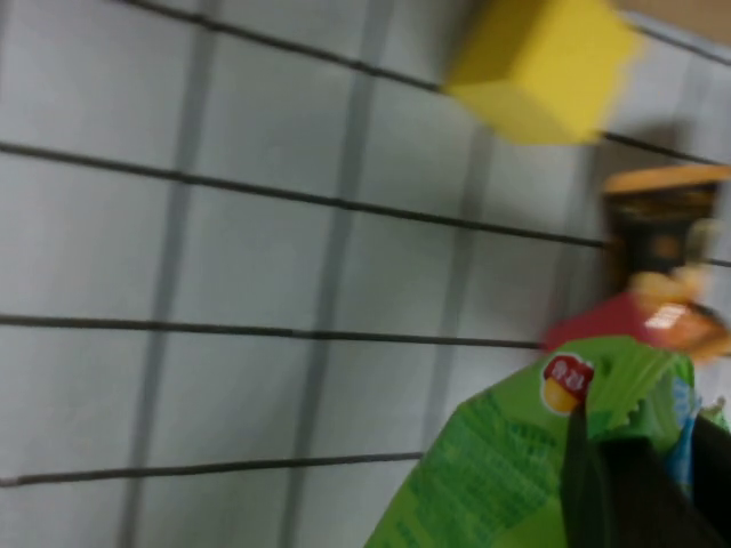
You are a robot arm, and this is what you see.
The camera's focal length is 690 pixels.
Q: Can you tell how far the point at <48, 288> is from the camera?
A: 0.177 m or so.
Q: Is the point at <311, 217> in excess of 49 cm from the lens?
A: nope
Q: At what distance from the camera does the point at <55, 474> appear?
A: The point at <55, 474> sits about 0.182 m away.
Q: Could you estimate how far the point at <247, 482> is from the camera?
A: The depth is 0.209 m.
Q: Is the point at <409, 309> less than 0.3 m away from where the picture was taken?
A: yep
